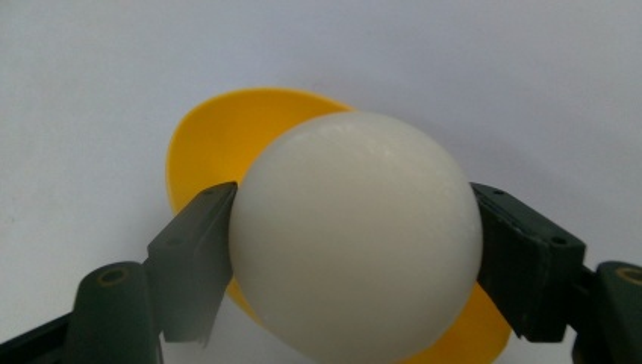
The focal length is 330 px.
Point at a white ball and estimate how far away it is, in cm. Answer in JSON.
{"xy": [355, 225], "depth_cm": 7.5}
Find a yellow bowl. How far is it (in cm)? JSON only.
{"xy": [226, 131], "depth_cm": 13.2}
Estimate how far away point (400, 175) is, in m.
0.075
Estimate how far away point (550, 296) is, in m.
0.067
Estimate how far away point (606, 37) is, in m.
0.168
